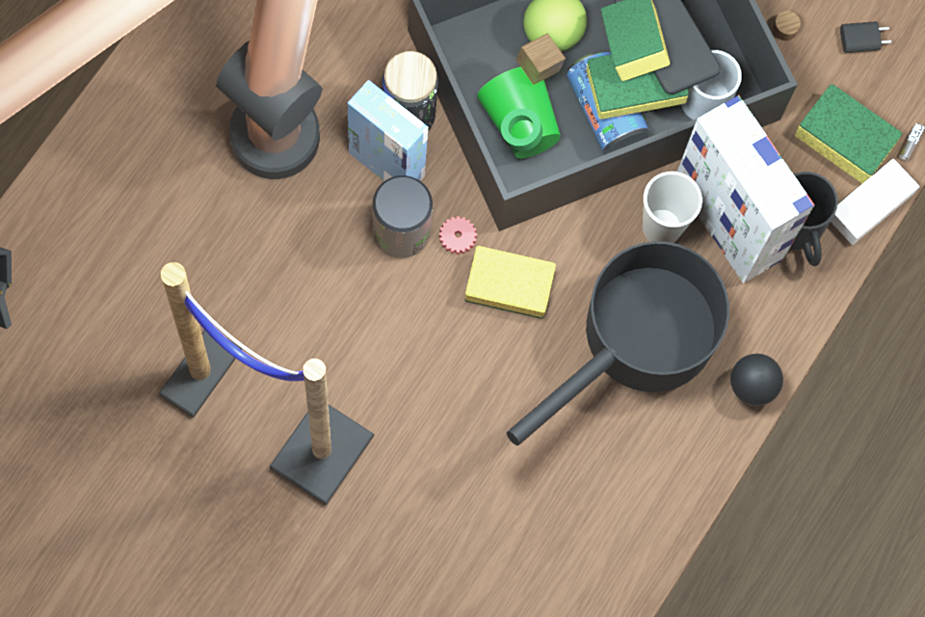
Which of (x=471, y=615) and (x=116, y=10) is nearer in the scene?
(x=116, y=10)

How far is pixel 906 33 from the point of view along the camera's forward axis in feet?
9.626

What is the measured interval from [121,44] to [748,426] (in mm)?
944

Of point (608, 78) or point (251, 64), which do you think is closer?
point (251, 64)

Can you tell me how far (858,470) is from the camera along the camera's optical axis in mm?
3637

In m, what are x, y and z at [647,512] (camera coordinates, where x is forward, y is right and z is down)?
(2.736, 0.227, 0.251)

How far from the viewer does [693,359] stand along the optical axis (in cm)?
279.0

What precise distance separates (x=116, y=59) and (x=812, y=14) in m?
0.916

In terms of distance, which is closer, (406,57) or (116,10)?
(116,10)

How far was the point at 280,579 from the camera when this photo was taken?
2.694m

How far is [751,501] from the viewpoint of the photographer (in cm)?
361.6

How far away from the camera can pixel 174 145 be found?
284.9cm

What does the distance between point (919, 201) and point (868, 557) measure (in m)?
0.624

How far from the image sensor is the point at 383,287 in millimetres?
2805

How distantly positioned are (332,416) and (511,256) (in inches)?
11.85

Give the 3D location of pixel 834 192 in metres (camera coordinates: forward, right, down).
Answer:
(2.777, 0.465, -0.145)

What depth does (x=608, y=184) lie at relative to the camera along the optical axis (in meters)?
2.840
